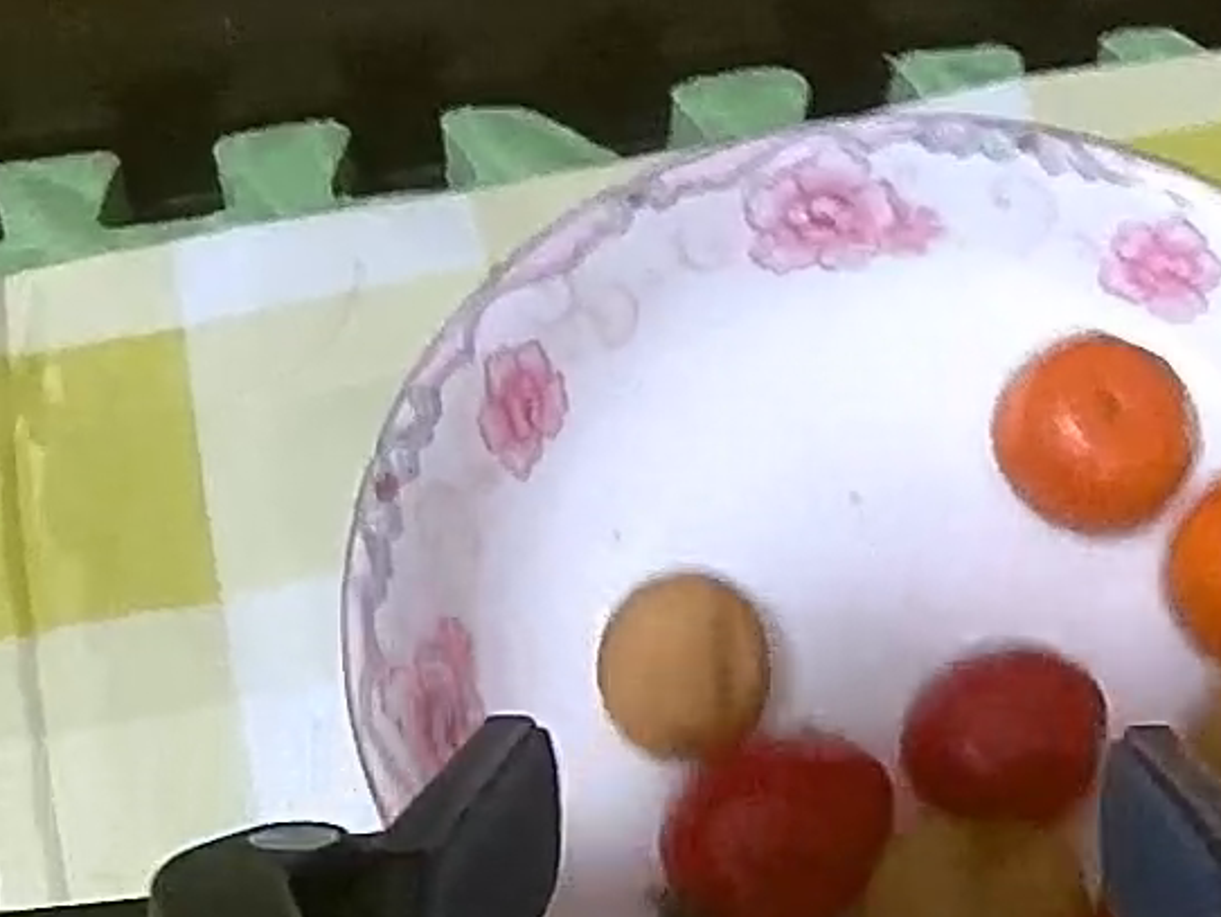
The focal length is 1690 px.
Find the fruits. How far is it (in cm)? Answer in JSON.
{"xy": [1001, 733], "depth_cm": 23.0}
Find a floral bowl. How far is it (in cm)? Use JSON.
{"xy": [485, 408], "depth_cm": 25.6}
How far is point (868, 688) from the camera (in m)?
0.258
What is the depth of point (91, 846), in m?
0.229
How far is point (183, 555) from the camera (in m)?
0.261
